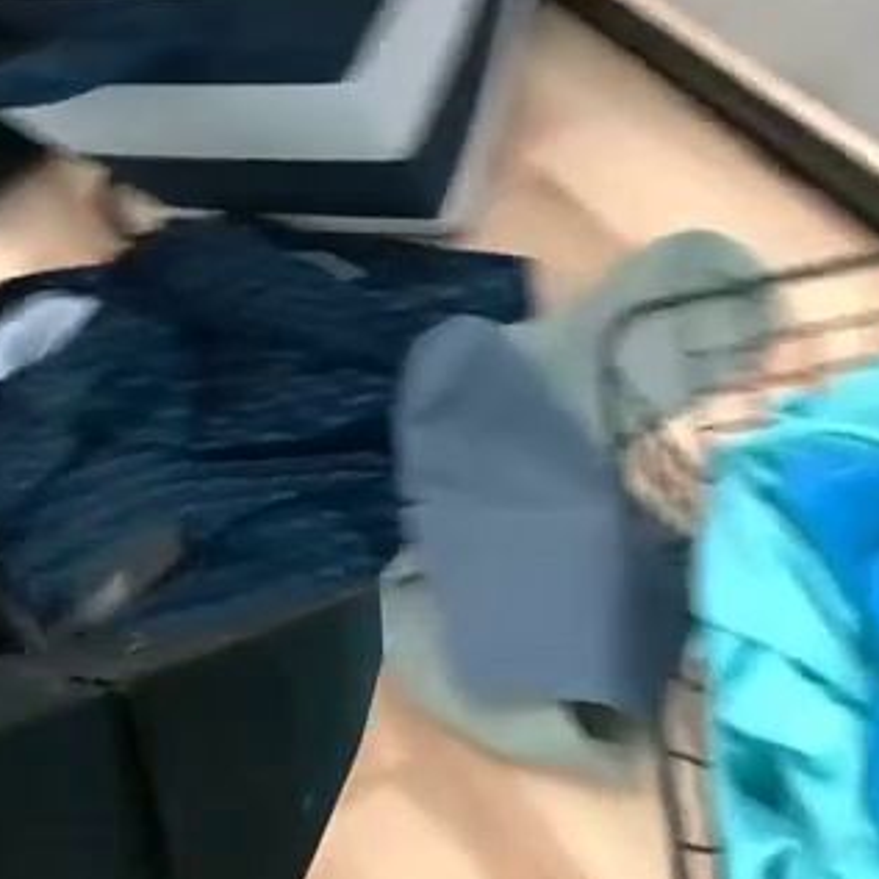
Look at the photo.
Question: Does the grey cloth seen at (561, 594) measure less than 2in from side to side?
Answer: no

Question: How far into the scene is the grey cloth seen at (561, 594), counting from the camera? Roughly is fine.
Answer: 38cm

